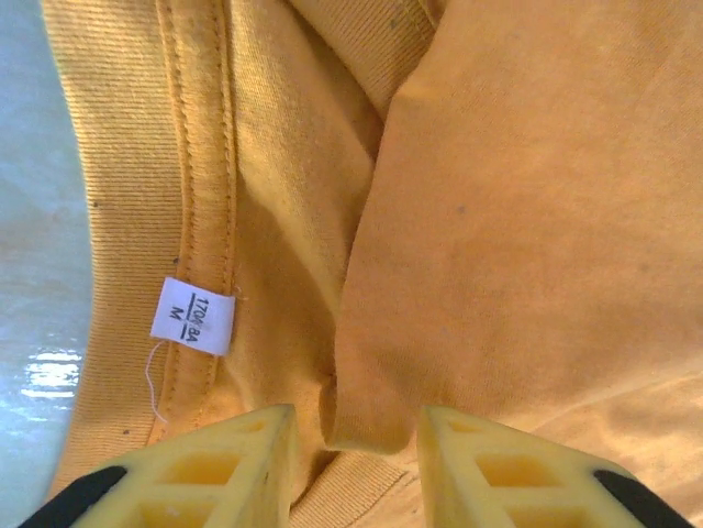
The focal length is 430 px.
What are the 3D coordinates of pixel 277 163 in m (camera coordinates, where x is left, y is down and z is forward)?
(0.015, -0.020, 0.087)

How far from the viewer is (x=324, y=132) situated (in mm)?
88

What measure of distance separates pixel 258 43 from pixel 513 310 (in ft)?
0.282

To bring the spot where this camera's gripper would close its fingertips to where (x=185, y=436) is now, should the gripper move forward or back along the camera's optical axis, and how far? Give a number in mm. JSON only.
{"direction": "back", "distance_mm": 21}

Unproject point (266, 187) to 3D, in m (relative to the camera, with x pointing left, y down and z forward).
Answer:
(0.018, -0.016, 0.090)

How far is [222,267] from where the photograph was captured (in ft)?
0.310

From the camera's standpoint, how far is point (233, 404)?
105 mm

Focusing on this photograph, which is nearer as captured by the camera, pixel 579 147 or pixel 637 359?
pixel 579 147

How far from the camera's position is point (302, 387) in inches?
4.25

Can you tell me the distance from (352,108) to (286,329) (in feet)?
0.171

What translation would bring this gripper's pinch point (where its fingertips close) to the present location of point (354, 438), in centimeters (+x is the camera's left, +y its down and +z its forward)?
(0.0, 1.0, 0.4)

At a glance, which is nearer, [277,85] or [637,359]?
[277,85]

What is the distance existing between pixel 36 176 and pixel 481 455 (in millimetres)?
93

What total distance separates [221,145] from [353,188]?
2.9cm

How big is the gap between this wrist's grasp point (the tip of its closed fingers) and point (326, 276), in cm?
2.8

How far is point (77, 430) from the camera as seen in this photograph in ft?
0.313

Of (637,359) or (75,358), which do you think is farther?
(637,359)

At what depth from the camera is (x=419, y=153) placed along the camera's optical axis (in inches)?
3.69

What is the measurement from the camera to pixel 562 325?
117 millimetres

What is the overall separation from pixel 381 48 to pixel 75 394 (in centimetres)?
9.8

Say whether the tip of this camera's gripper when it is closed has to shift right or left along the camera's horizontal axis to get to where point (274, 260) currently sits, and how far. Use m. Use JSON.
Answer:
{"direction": "left", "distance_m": 0.018}

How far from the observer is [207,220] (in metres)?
0.091

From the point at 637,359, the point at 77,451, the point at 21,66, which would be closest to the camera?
the point at 21,66

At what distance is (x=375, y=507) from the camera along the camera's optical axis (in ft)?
0.429

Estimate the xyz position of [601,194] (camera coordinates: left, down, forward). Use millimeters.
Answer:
(-63, -18, 108)

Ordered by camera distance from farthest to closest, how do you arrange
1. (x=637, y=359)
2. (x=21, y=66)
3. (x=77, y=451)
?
(x=637, y=359), (x=77, y=451), (x=21, y=66)

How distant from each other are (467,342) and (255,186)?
0.063 meters
